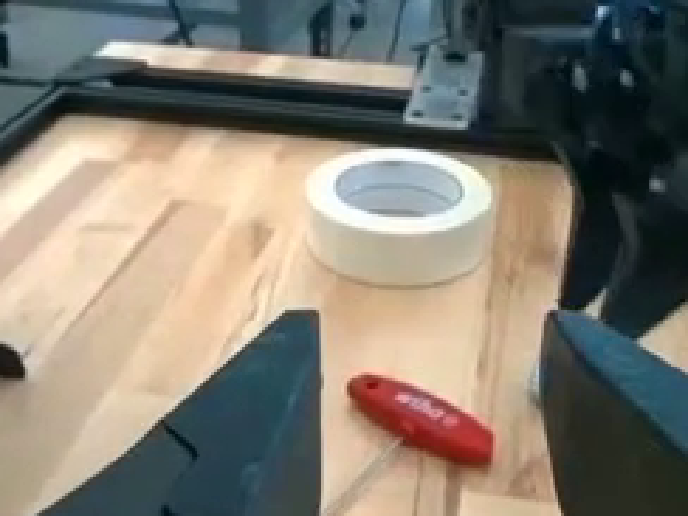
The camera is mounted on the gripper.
> Which of these is closer to the viewer: the white tape roll or the red screwdriver?
1. the white tape roll
2. the red screwdriver
2. the red screwdriver
> The white tape roll — how wide is it in reality?
1. 26.3 centimetres
2. 16.9 centimetres
3. 7.0 centimetres
4. 10.9 centimetres
4. 10.9 centimetres
